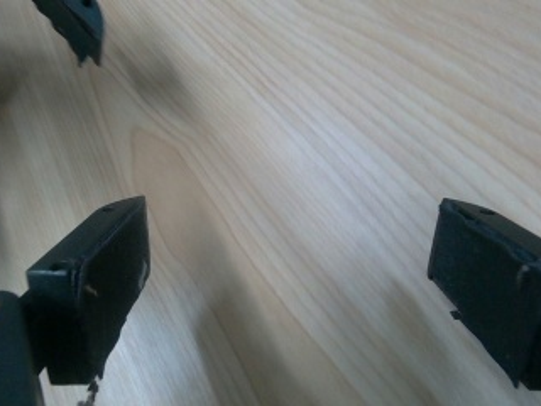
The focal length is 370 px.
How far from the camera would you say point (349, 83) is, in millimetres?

161 millimetres

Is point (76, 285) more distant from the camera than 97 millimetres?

No

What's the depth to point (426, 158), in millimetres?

139 millimetres

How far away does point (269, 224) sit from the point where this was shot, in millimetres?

131 millimetres

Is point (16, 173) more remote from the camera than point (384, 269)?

Yes

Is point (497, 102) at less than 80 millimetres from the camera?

No

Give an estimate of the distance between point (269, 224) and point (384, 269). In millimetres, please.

41 millimetres

